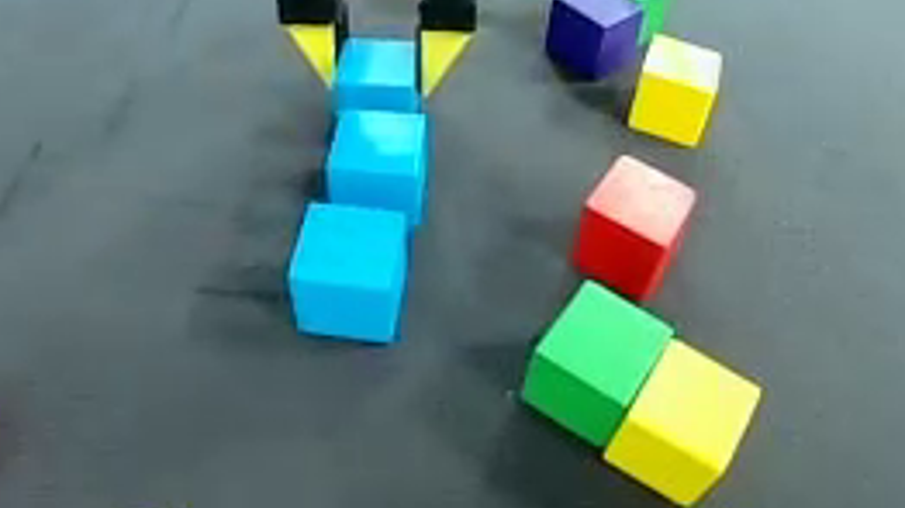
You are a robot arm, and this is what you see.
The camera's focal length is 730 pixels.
Width-wise, the green cube near (595, 357) comes in at 2.9 cm.
The physical width of the blue cube near (350, 260) comes out to 3.2 cm.
The distance of the yellow cube near (685, 423) from the blue cube near (350, 260) is about 10.4 cm.
Ranking the green cube near (595, 357) and the red cube near (640, 209) by depth, the farther comes out as the red cube.
